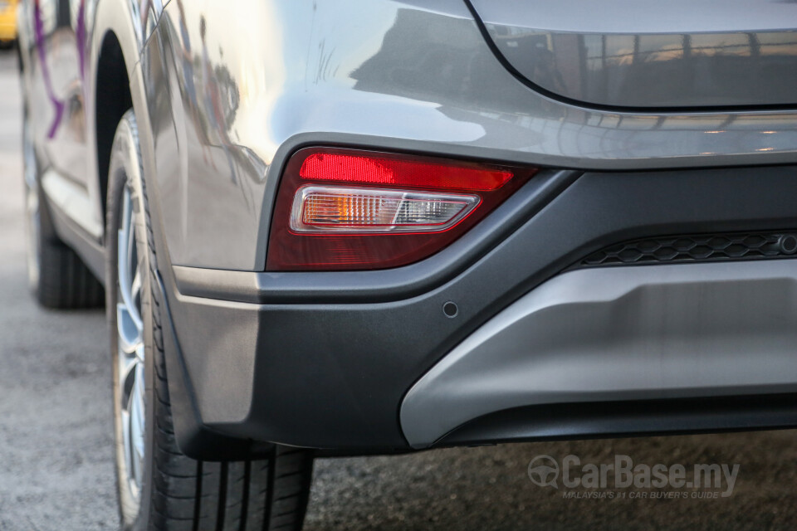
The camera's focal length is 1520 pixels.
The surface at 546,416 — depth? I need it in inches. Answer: Depth: 83.5 in.
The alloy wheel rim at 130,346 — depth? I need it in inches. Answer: Depth: 106.5 in.
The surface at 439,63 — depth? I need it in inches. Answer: Depth: 81.0 in.
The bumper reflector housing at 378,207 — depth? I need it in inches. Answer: Depth: 81.9 in.
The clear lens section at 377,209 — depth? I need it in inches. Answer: Depth: 81.9 in.
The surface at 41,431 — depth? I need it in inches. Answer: Depth: 127.3 in.
